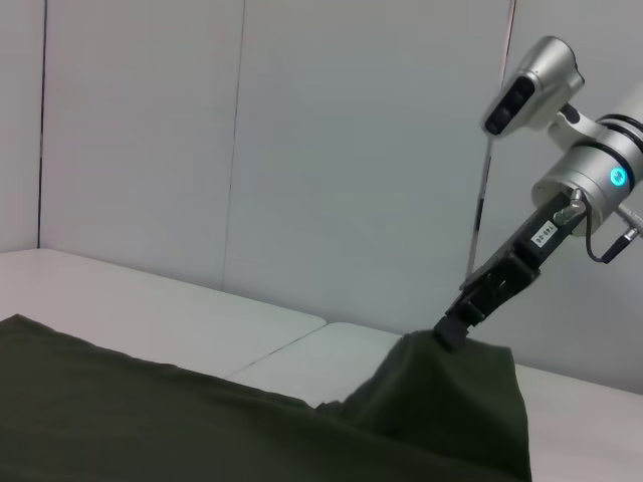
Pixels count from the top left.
I need to know which is nearer the camera, the spot at pixel [74, 88] or the pale grey panelled wall at [302, 151].
=> pale grey panelled wall at [302, 151]
What is the distance between the camera and the spot at pixel [355, 172] in meters? Just the number.
=> 0.864
Depth estimate for the spot at pixel [185, 191], please. I need it in meters. Just the number.
=> 0.983
Say the depth of the spot at pixel [196, 381]. I need it in meters. Just the number.
=> 0.612
Straight-line distance, the pale grey panelled wall at [302, 151] to the spot at pixel [355, 172] in meters? Just the number.
=> 0.087
